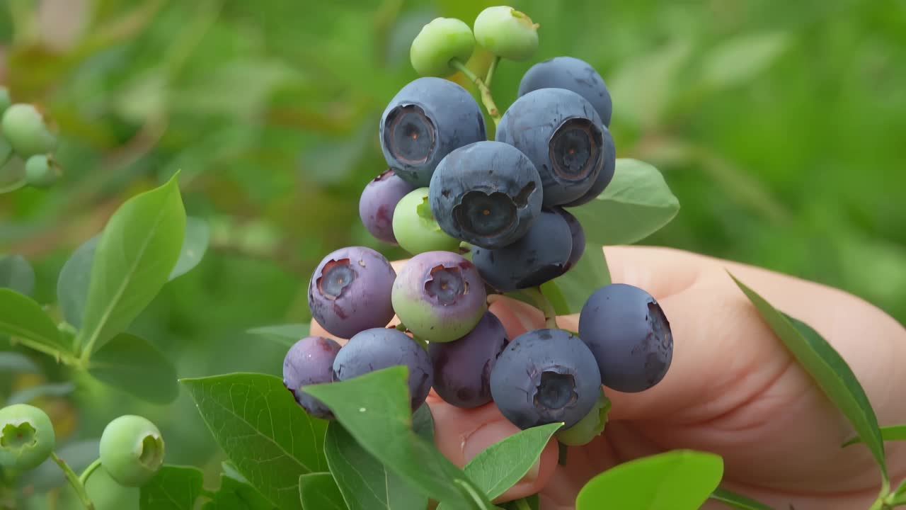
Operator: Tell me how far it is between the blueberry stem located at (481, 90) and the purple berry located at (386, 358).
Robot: Approximately 4.4 centimetres.
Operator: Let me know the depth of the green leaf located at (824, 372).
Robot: About 21.1 centimetres from the camera.
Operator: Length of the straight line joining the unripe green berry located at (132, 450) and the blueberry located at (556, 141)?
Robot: About 7.7 centimetres, straight-line.
